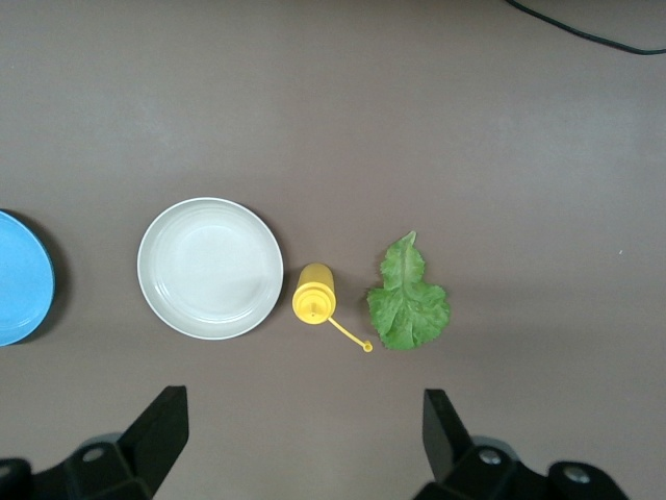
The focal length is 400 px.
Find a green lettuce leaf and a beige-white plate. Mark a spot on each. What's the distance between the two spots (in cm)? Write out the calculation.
Green lettuce leaf: pixel (408, 302), depth ~ 57.7 cm
Beige-white plate: pixel (210, 267), depth ~ 56.6 cm
Gap across the image ~ 28.4 cm
Depth gap = 57.7 - 56.6 = 1.1 cm
Distance = sqrt(gap across the image**2 + depth gap**2) = sqrt(28.4**2 + 1.1**2) = 28.4 cm
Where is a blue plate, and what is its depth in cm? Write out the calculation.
Location: (19, 275)
Opposite edges: (28, 228), (28, 336)
Size in the image = 336 - 228 = 108 px
Actual size ~ 15.0 cm
Depth = focal length * actual size / size in the image = 400 * 15.0 / 108 = 55.6 cm
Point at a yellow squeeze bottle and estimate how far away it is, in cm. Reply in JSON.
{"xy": [314, 293], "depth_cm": 43.4}
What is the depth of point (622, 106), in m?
0.557
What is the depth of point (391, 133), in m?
0.554
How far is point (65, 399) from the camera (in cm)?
59.6
